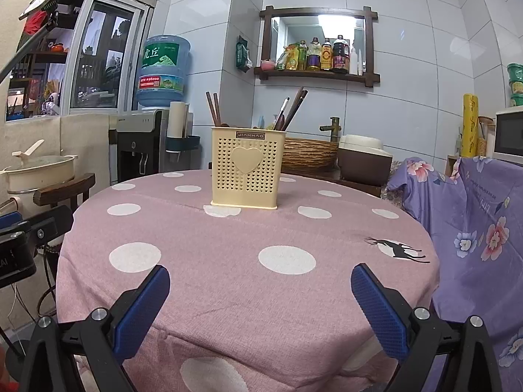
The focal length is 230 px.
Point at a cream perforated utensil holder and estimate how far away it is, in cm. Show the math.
Pixel: (246, 167)
Edges: (212, 165), (280, 170)
Apparent size = √((280 - 212)² + (170 - 165)²) = 68 px
Physical size ≈ 12.9 cm
Distance from the camera = focal length · physical size / apparent size = 230 · 12.9 / 68 = 43.6 cm
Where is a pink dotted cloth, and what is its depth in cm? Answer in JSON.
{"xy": [244, 258], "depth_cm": 26.6}
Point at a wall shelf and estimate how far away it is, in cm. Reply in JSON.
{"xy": [318, 70], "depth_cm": 111.1}
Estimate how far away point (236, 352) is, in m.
0.140
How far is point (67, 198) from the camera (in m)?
0.448
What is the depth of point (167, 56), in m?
0.867
